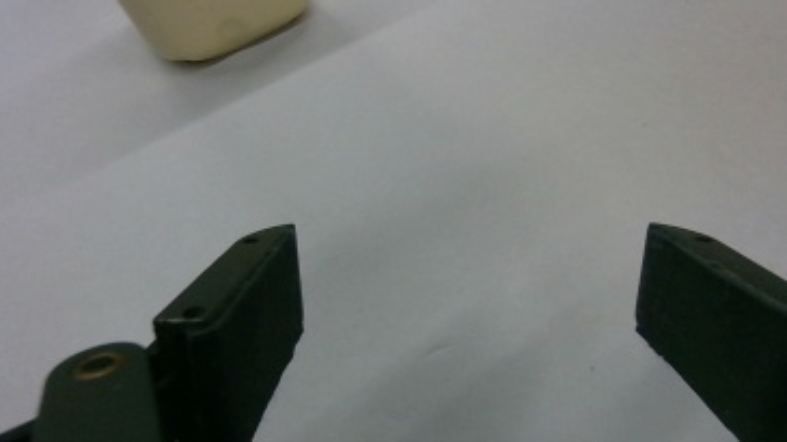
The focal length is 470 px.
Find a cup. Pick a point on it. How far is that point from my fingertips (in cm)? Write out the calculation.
Where the fingertips would meet: pixel (470, 249), depth ≈ 11.4 cm
Cup: pixel (205, 3), depth ≈ 19.8 cm
Forward = object depth − fingertip depth = 19.8 − 11.4 = 8.4 cm
Right of the fingertips ≈ -10.5 cm
Down from the fingertips ≈ -9.9 cm
Straight-line distance = √(forward² + right² + down²) = √(8.4² + (-10.5)² + (-9.9)²) = 16.7 cm
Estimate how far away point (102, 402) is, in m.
0.055
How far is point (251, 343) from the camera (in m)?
0.074
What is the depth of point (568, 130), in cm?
18.2
